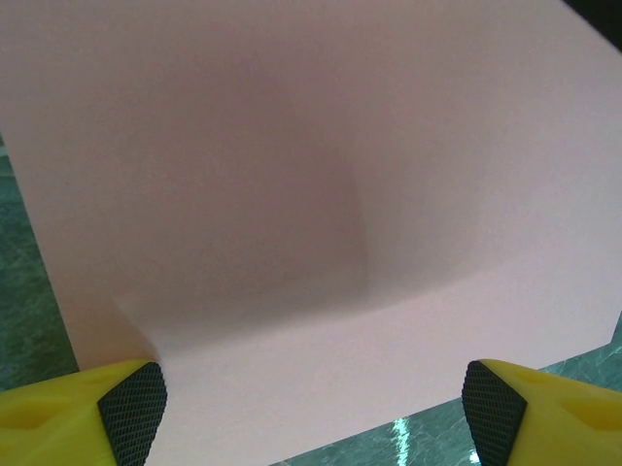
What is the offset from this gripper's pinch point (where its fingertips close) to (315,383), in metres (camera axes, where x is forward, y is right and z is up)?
(0.018, 0.001, -0.009)

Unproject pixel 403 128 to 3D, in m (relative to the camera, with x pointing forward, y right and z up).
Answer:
(0.092, 0.024, 0.025)

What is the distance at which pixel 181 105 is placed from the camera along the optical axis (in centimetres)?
7.4

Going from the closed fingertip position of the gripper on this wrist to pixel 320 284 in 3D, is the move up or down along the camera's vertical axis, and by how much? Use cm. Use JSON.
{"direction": "up", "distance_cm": 2.1}

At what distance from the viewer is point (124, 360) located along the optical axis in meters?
0.087

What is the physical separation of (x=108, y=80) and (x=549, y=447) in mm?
99

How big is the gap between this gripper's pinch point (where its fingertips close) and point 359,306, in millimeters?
24

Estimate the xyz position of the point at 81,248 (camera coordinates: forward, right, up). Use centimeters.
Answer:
(7.6, -4.5, -0.3)

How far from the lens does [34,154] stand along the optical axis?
68 mm

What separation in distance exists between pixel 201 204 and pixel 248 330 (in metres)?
0.035

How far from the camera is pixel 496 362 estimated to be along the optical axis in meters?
0.085

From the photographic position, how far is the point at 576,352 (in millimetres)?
155

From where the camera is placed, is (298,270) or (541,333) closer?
(298,270)

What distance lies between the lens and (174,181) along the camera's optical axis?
7.8cm

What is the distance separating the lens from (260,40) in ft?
0.244

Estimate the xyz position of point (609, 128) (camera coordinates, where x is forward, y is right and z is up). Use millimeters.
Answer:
(116, 93, 32)

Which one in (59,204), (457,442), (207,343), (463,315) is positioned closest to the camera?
(59,204)

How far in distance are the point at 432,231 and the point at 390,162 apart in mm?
26

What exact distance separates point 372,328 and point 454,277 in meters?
0.030

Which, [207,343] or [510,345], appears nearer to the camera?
[207,343]

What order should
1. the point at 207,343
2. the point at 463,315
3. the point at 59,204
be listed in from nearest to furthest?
the point at 59,204 < the point at 207,343 < the point at 463,315

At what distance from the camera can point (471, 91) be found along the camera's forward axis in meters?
0.095

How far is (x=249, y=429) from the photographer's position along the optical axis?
0.356ft

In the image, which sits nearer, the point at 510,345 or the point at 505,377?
the point at 505,377

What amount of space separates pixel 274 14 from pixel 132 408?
8.7cm

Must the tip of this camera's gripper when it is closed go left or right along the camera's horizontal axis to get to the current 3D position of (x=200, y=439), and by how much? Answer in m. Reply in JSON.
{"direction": "left", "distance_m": 0.030}
